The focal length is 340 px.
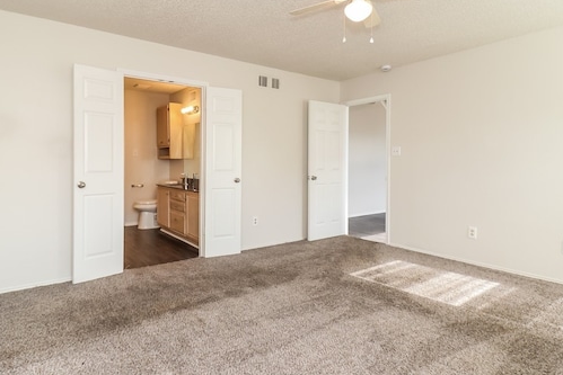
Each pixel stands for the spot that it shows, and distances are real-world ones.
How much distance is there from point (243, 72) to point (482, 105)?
2876mm

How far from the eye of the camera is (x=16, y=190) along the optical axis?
118 inches

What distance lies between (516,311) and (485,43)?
2741mm

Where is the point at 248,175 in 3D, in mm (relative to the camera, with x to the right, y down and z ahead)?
(-447, -175, 4603)

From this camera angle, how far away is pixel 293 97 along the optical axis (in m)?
5.02

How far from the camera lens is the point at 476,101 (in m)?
3.96

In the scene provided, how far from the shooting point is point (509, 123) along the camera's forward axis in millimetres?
3734

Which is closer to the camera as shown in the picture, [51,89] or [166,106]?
[51,89]

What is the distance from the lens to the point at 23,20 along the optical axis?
293cm

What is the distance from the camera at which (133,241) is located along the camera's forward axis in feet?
16.3

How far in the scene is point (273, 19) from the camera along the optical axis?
3.11 metres

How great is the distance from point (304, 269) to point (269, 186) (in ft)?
4.74

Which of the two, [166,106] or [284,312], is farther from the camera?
[166,106]

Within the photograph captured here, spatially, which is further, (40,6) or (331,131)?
(331,131)

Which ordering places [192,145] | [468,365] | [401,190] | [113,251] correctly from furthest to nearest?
[192,145], [401,190], [113,251], [468,365]

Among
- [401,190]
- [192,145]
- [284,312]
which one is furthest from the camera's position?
[192,145]

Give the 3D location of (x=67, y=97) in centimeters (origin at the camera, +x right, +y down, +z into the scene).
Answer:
(-208, -88, 320)

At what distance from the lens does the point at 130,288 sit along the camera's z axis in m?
3.13

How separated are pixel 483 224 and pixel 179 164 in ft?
15.5

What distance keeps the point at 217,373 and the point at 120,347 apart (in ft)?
2.25

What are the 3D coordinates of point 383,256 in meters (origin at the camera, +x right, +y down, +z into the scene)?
(1.24, 0.83, 4.35)

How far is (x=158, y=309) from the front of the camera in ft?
8.92

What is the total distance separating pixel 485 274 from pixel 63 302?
4000 millimetres
